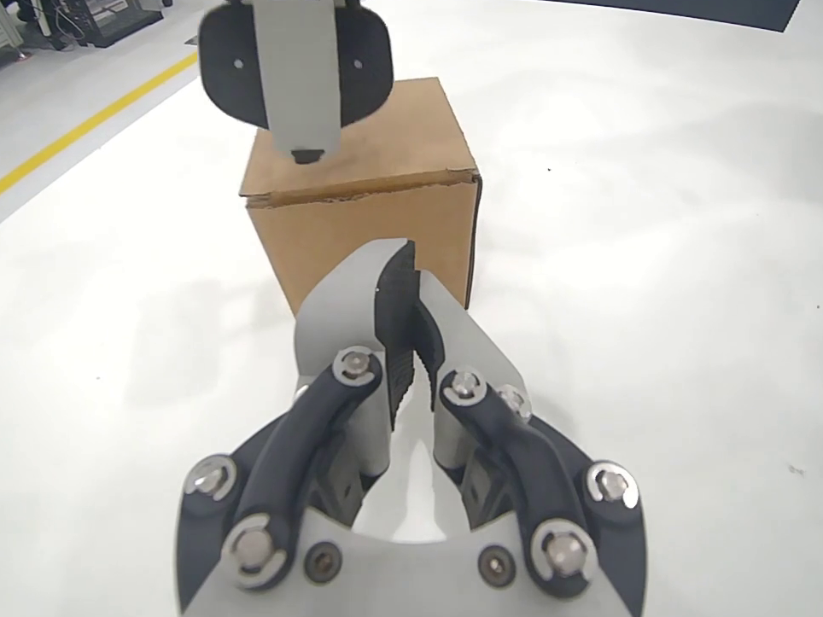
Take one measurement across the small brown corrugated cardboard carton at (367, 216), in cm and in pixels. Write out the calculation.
Actual span: about 8.6 cm
Endpoints: (267, 253), (479, 176)
Span in the image = sqrt((479 - 267)^2 + (253 - 176)^2) = 226 px
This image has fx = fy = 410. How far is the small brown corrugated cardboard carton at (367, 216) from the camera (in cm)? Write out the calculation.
Depth = focal length * actual span / span in the image = 410 * 8.6 / 226 = 15.6 cm
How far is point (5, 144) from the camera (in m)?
1.58
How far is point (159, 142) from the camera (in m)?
0.32
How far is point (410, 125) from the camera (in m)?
0.17
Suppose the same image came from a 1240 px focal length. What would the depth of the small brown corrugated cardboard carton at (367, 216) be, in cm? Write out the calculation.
Depth = focal length * actual span / span in the image = 1240 * 8.6 / 226 = 47.2 cm
